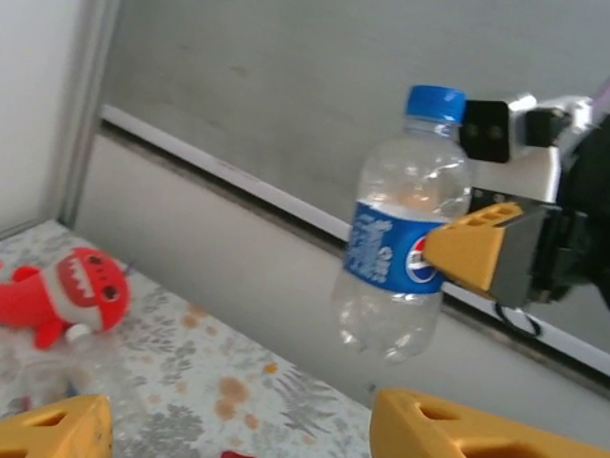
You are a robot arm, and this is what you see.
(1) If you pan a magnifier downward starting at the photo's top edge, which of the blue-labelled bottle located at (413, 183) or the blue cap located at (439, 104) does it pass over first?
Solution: the blue cap
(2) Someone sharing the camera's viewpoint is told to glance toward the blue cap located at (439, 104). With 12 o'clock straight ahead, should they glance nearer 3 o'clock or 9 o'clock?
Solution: 3 o'clock
